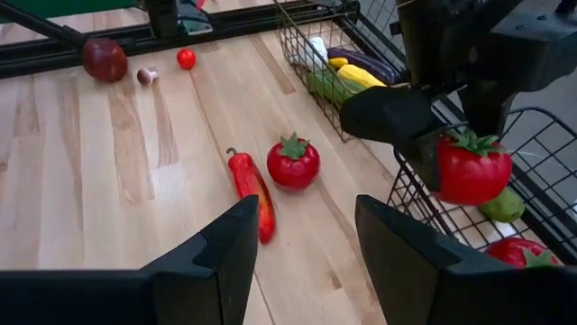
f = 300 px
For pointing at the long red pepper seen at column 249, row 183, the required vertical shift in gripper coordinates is down.
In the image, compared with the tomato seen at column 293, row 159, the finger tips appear lower.
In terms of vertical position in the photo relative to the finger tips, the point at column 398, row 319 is further down.
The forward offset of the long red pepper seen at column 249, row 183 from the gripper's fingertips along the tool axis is 24cm.
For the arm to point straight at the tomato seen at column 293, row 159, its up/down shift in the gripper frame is 7cm down.
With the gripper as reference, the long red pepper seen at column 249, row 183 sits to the left.
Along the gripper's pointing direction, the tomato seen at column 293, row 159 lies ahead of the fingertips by 24cm.
